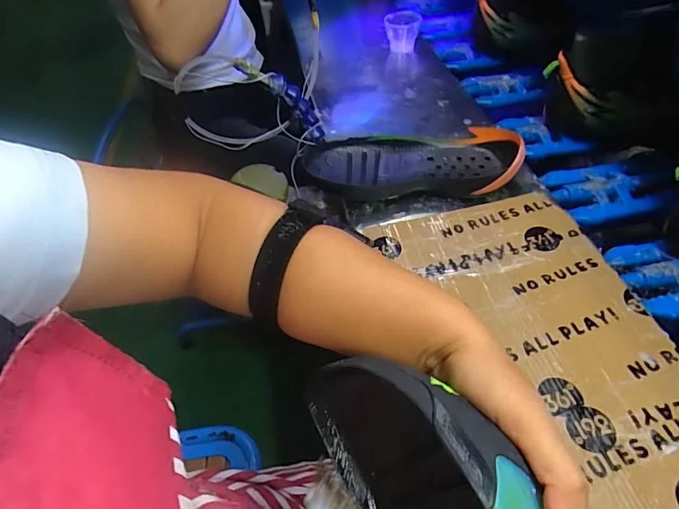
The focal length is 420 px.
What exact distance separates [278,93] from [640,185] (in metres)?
0.482

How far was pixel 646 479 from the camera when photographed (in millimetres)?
297

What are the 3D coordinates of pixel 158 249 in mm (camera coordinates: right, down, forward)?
(-100, -3, 234)

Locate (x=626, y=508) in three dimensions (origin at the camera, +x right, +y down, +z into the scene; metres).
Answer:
(0.195, 0.172, 0.287)

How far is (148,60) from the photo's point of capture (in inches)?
30.31

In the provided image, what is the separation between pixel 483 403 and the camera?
203 millimetres

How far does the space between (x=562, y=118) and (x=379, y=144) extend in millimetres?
287

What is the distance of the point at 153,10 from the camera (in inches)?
22.70

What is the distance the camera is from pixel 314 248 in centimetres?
25.7

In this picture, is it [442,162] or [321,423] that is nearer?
[321,423]

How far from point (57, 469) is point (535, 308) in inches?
14.87

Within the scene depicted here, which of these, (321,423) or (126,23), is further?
(126,23)

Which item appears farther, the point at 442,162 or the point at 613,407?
the point at 442,162

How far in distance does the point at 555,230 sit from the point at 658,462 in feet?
0.754

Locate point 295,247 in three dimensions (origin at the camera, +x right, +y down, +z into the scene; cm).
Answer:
(-2.7, -0.5, 25.9)

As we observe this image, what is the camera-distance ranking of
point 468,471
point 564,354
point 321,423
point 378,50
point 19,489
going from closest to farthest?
point 19,489 < point 468,471 < point 321,423 < point 564,354 < point 378,50

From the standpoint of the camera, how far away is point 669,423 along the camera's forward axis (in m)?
0.320

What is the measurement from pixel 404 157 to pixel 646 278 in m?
0.298

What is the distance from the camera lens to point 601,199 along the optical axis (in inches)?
20.94

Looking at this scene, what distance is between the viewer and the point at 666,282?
1.465ft

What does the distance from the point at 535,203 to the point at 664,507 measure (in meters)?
0.302

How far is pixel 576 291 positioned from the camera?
403mm

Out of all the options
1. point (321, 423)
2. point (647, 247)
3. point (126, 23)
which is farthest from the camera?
point (126, 23)
